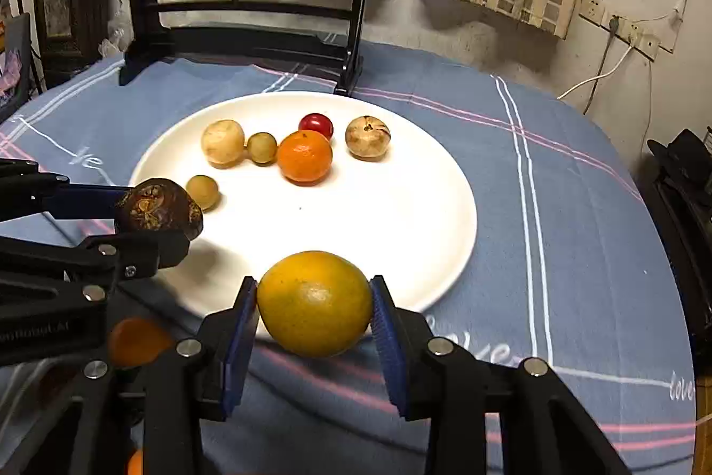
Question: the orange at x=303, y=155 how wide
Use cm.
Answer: 4.3 centimetres

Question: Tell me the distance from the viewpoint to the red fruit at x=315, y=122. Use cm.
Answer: 28.7 centimetres

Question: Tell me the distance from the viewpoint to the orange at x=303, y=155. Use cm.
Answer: 24.7 centimetres

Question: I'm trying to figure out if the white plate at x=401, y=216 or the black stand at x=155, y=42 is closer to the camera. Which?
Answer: the white plate

